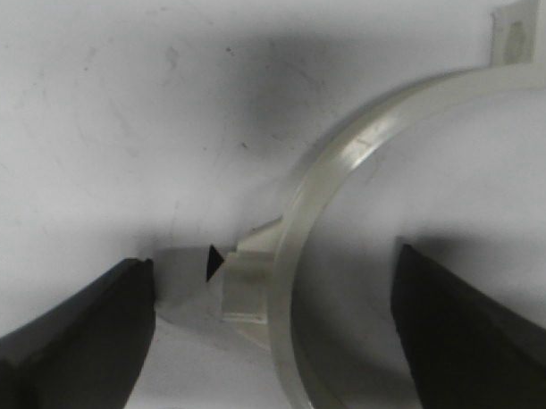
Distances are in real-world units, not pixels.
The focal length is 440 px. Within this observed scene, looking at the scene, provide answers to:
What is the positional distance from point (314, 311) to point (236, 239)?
0.031 m

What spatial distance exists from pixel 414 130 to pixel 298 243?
4.5cm

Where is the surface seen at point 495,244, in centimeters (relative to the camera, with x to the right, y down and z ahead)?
(6.4, 1.1, 12.7)

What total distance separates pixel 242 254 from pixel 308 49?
0.059 metres

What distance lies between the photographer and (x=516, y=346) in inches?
2.87

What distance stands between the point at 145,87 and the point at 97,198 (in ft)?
0.115

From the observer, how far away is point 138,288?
0.108m

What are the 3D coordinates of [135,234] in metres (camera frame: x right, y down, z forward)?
(-0.040, 0.009, 0.129)

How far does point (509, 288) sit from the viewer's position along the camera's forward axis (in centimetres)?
12.9

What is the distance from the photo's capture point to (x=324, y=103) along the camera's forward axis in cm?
12.0

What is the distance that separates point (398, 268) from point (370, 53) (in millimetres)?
60

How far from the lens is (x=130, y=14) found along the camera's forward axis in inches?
4.63

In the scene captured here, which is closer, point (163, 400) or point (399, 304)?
point (399, 304)

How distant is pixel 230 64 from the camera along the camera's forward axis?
11.9cm

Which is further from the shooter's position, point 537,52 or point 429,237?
point 429,237

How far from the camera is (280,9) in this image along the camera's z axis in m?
0.116

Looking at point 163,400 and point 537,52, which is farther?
point 163,400

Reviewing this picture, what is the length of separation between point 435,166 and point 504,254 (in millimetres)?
33

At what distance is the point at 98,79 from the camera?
0.121m

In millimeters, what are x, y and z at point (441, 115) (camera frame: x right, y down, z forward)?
(46, -24, 120)

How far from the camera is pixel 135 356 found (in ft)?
0.347
